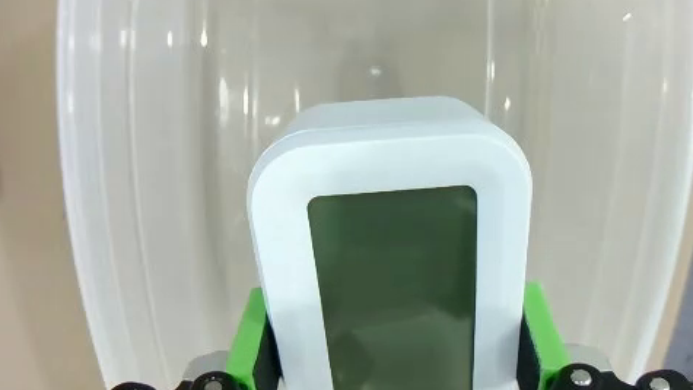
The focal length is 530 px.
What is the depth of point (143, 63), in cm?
23.7
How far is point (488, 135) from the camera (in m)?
0.112
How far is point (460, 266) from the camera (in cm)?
12.0
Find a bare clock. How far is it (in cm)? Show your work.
Position in the image: (390, 281)
Edges: (263, 289), (521, 289)
Apparent size = 521 − 263 = 258 px
True size ≈ 6.1 cm
Distance from the camera = focal length × true size / apparent size = 530 × 6.1 / 258 = 12.5 cm
